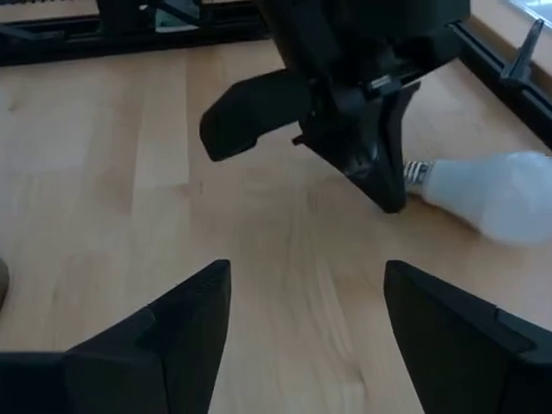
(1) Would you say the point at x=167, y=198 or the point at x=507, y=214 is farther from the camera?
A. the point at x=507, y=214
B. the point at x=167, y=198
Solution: B.
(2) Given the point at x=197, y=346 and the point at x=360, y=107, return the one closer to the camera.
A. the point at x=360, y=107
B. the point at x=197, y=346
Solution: B.
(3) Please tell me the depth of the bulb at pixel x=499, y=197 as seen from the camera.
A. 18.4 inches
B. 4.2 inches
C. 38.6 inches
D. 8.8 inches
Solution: D.
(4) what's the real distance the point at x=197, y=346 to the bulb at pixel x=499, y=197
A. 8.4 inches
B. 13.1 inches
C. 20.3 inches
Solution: A.
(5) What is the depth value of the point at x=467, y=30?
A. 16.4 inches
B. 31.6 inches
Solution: A.
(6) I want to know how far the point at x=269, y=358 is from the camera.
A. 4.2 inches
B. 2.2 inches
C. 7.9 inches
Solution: C.
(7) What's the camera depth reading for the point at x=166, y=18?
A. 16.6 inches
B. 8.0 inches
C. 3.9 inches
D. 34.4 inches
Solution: A.
